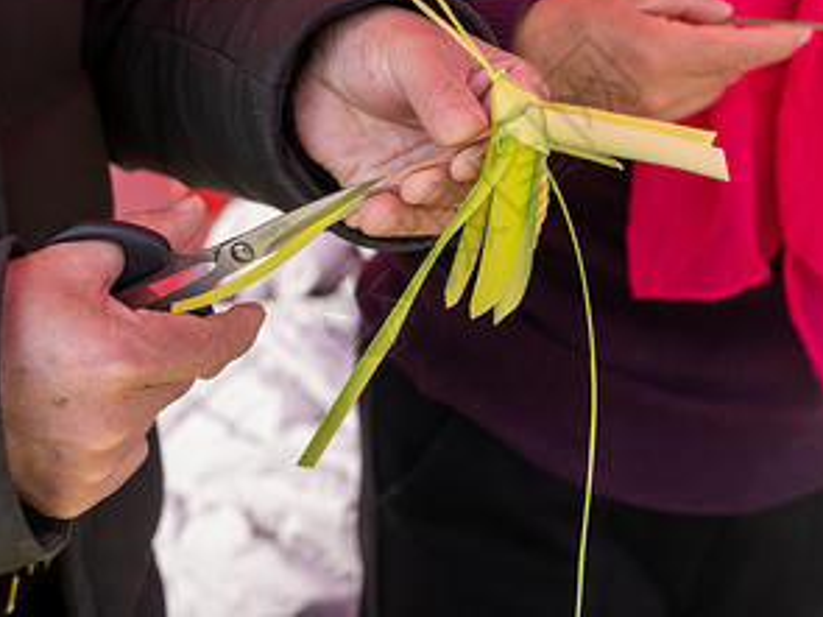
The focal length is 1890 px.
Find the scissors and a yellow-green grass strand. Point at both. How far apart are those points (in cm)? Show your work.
Scissors: pixel (207, 263), depth ≈ 77.7 cm
Yellow-green grass strand: pixel (386, 336), depth ≈ 79.9 cm
Offset in the image plane ≈ 7.9 cm
Depth offset = 79.9 - 77.7 = 2.2 cm
Total distance = sqrt(offset in the image plane^2 + depth offset^2) = sqrt(7.9^2 + 2.2^2) = 8.2 cm
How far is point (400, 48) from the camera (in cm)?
82.3
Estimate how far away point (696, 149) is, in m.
0.771
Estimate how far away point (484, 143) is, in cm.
80.3
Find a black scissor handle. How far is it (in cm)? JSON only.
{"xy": [129, 241], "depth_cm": 73.4}
